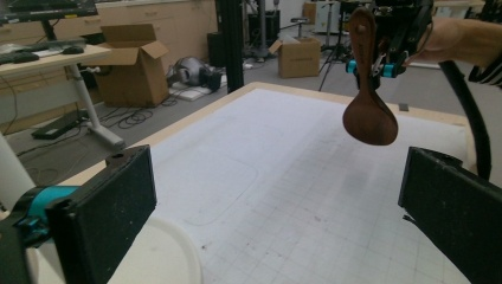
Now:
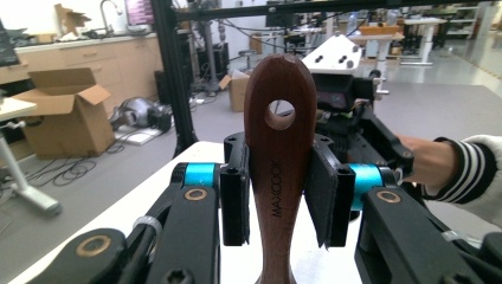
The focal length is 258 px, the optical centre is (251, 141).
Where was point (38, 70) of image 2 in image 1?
[109, 25]
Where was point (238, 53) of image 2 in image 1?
[290, 21]
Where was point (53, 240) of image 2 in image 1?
hidden
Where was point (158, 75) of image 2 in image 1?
[210, 37]
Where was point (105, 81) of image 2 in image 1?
[163, 39]
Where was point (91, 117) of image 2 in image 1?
[151, 71]
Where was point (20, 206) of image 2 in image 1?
[94, 141]
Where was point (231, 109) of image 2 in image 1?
[279, 75]
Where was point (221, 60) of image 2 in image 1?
[272, 27]
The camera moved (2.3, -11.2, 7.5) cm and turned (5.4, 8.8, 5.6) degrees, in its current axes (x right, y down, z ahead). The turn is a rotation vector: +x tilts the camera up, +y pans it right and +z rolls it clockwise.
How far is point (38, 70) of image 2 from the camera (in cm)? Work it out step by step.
Same point in image 1: (109, 25)
Lens distortion: small
With the camera's turn undone = (109, 25) rotated by (-5.4, -8.8, -5.6) degrees = (48, 60)
Parallax in x = 48 - 38 = 10 px
Pixels from centre = 48 - 251 = -203 px
Depth = (focal length * move right - pixels from centre * move ahead) / parallax = (258 * 2.3 - (-203) * 7.5) / 10 = (593.4 - (-1522.5)) / 10 = 2115.9 / 10 = 211.6 cm
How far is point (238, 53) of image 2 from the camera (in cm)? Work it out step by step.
Same point in image 1: (290, 21)
Lens distortion: small
With the camera's turn undone = (290, 21) rotated by (-5.4, -8.8, -5.6) degrees = (239, 49)
Parallax in y = 49 - 53 = -4 px, too small to triangulate
Estimated depth: about 470.7 cm
